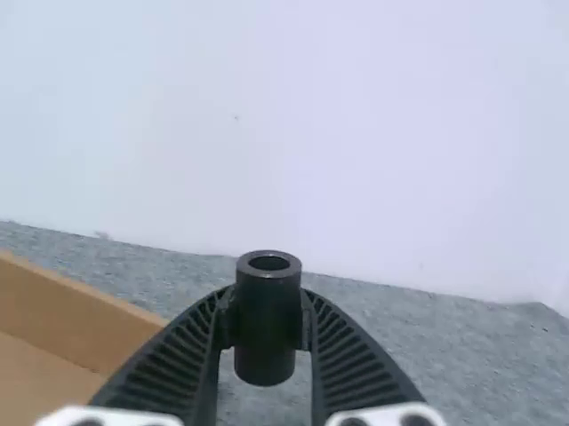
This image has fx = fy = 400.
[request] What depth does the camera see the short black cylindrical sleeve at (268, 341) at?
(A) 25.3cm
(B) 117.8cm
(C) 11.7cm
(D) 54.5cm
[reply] (C)
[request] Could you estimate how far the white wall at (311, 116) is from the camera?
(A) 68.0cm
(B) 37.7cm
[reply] (B)
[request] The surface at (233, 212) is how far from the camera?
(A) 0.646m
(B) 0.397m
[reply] (B)
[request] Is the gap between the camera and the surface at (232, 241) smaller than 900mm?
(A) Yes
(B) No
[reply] (A)
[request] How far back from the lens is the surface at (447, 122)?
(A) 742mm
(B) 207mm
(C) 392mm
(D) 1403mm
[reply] (C)
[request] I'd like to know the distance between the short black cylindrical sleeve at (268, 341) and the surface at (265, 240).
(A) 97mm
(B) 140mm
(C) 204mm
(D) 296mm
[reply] (D)
